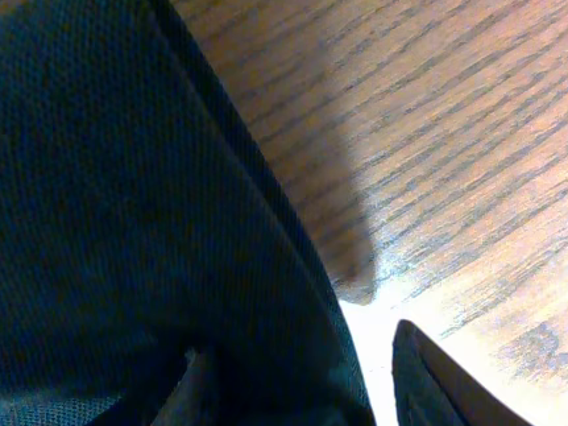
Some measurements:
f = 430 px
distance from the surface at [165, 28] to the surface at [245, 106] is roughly 2 cm
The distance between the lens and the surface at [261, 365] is 10 cm.
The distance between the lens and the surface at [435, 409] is 7 cm.
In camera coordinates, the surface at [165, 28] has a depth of 7 cm.
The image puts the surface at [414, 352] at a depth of 8 cm.
